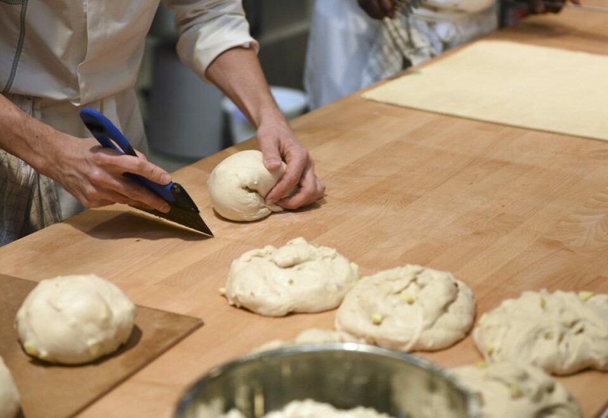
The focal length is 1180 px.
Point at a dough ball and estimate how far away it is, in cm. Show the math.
Position in the image: (408, 309)
Opposite edges: (338, 310), (474, 308)
Span in pixels = sqrt((474 - 338)^2 + (310 - 308)^2) = 136 px
True span ≈ 16.7 cm
Depth = focal length * true span / span in pixels = 1180 * 16.7 / 136 = 144.9 cm
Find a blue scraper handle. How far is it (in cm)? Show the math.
Position in the image: (122, 142)
Opposite edges: (83, 107), (171, 201)
Span in pixels = sqrt((171 - 83)^2 + (201 - 107)^2) = 129 px
True span ≈ 17.7 cm
Depth = focal length * true span / span in pixels = 1180 * 17.7 / 129 = 161.9 cm
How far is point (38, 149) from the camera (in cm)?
165.8
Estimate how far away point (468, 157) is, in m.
1.948
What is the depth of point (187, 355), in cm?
142.1
